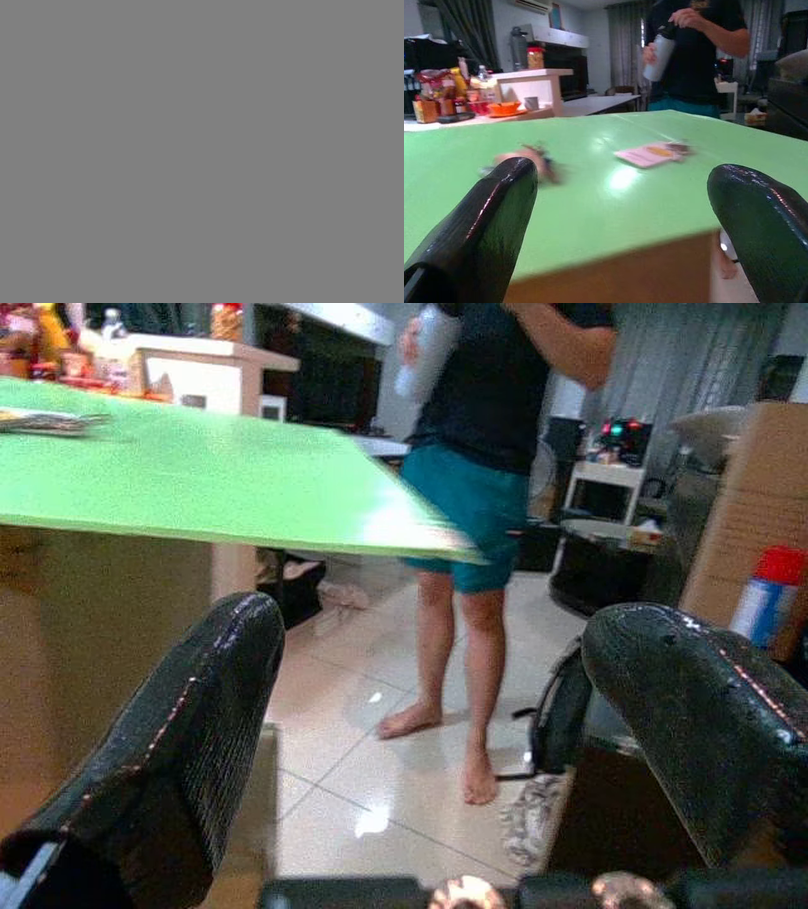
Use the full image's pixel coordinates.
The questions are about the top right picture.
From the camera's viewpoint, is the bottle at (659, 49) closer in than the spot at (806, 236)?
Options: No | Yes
No
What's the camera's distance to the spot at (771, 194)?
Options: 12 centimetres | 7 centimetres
7 centimetres
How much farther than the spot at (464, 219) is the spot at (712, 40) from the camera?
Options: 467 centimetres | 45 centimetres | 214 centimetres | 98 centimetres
98 centimetres
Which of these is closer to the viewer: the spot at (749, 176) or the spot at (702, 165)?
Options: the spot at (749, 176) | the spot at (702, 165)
the spot at (749, 176)
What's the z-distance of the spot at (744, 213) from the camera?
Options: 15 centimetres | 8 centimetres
8 centimetres
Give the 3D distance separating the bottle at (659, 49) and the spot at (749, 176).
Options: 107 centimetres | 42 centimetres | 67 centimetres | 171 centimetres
107 centimetres
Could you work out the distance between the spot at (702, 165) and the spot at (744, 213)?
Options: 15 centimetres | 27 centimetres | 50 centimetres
27 centimetres
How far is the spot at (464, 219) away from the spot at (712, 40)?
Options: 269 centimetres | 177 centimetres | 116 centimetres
116 centimetres
